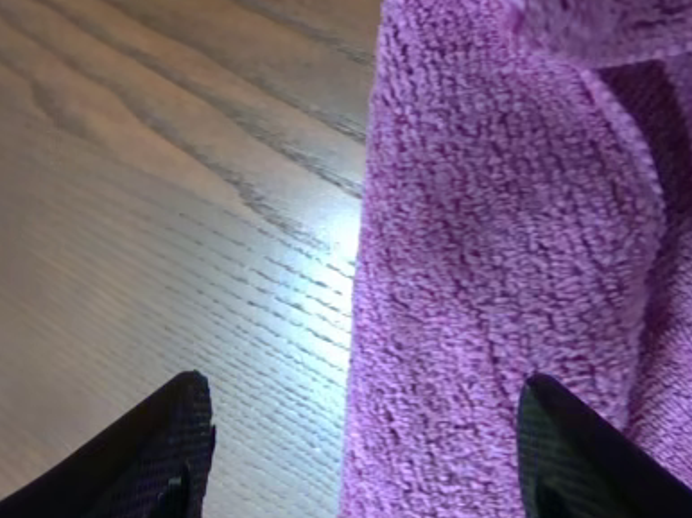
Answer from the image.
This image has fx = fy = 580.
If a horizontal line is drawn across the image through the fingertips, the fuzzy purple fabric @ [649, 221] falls above it.
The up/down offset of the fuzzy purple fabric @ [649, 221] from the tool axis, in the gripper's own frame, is 0.021 m up.
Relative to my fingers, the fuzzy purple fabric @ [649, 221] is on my right.
